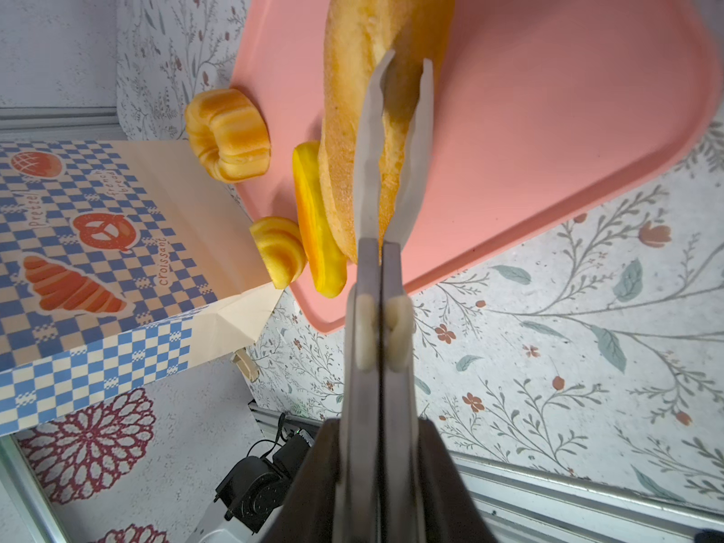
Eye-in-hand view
Quick one: depth of point (72, 239)?
=> 30.7 centimeters
Estimate how far from the lens point (333, 381) is.
=> 43.2 centimeters
Which one is more in the foreground, point (59, 386) or point (590, 182)?
=> Point (590, 182)
depth of point (569, 256)
=> 16.9 centimeters
In this picture, how far from the camera is point (528, 120)?
=> 15.7 centimeters
What's the camera's distance to point (657, 360)?
=> 15.7 centimeters
